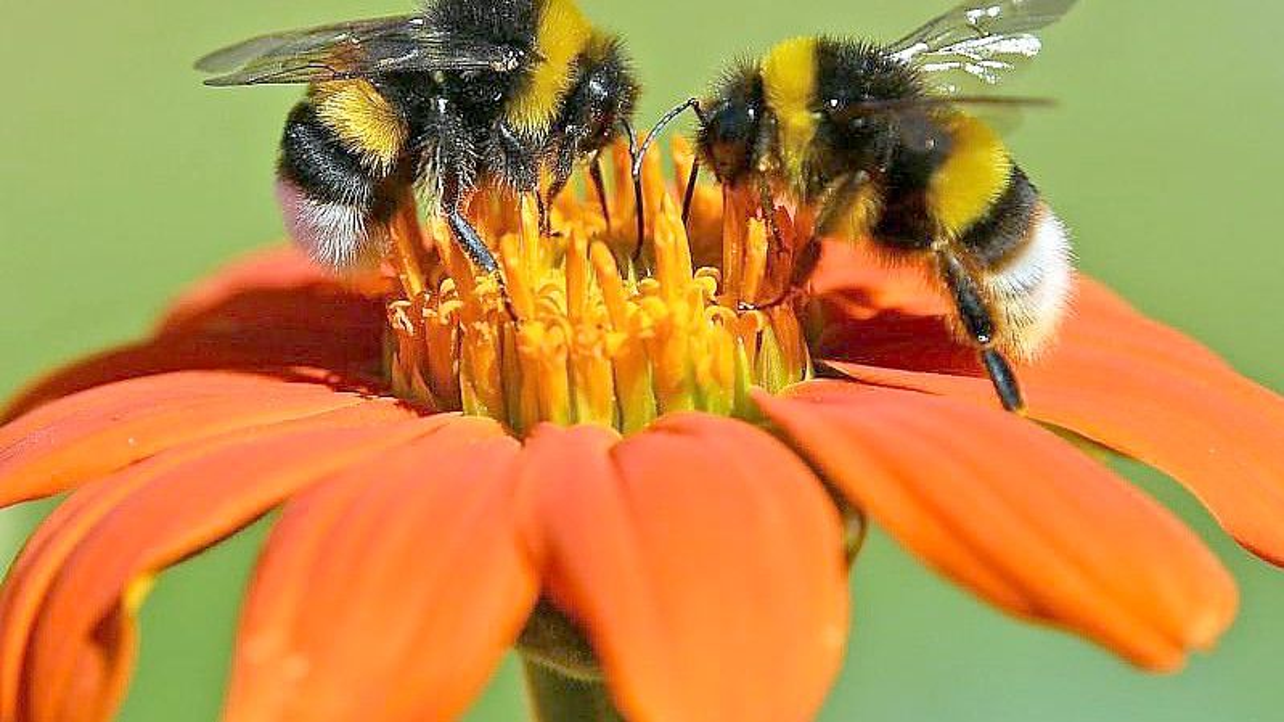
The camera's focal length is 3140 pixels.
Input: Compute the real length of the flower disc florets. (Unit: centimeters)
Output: 1.7
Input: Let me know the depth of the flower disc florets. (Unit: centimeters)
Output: 13.2
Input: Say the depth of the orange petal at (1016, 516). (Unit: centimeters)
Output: 11.4
